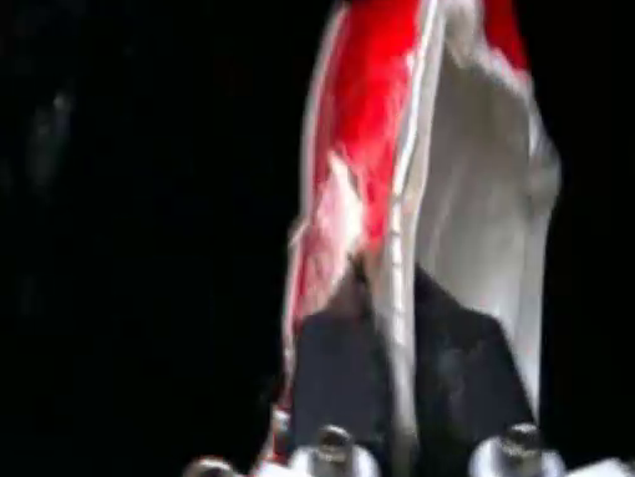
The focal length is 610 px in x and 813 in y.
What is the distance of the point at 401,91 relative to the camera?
0.135m

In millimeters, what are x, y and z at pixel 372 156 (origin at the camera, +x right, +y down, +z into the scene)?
(12, -13, 134)

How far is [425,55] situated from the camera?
130 mm

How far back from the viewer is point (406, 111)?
0.129 metres

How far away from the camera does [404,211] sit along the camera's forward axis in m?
0.121

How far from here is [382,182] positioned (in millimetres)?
129

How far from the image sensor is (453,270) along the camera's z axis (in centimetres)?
15.3

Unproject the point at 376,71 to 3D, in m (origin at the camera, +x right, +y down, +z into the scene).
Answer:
(0.014, -0.029, 0.145)

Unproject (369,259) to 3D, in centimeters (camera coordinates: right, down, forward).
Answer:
(1.1, 0.3, 12.4)

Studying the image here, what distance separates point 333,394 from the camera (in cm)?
9.9

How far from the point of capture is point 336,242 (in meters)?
0.135

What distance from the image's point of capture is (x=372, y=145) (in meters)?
0.136
